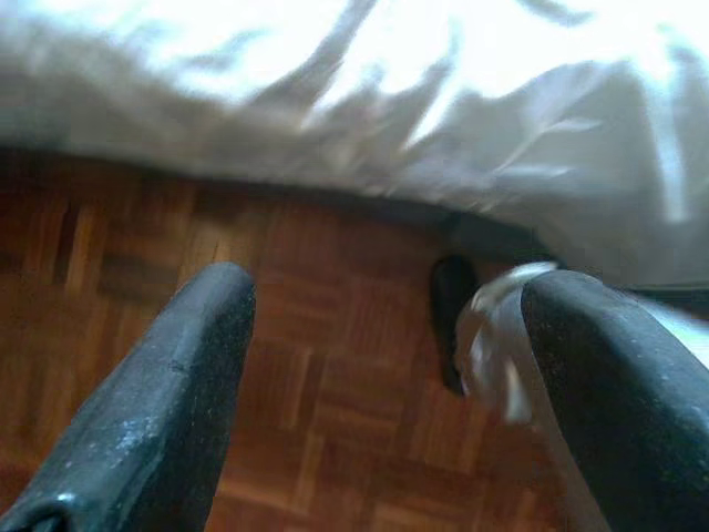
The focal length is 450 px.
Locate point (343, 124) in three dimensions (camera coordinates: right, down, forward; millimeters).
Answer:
(-6, -82, 264)

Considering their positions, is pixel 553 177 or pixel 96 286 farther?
pixel 96 286

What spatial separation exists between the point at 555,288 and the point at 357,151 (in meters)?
0.202

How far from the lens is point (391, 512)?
720 millimetres

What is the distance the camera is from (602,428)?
72mm

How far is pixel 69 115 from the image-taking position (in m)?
0.316

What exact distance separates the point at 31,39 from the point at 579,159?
0.334m

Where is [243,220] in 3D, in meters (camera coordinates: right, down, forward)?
(-0.176, -0.069, 0.713)

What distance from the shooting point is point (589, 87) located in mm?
230

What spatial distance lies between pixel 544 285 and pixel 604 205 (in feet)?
0.710

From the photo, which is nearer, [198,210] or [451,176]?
[451,176]

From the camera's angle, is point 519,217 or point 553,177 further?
point 519,217

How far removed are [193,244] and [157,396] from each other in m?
0.705

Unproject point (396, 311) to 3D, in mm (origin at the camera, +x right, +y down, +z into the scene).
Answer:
(66, 76, 705)

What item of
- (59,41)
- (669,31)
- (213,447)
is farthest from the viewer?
(59,41)

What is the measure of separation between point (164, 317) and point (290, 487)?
29.40 inches

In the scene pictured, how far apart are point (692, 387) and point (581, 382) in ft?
0.066

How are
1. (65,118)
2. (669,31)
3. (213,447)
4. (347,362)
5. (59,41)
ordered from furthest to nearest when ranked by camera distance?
(347,362)
(65,118)
(59,41)
(669,31)
(213,447)

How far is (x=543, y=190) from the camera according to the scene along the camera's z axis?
0.912 ft

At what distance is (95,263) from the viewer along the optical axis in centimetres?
73.9

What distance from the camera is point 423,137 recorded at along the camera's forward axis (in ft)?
0.847

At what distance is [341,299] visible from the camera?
70.8cm

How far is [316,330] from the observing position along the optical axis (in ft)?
2.338
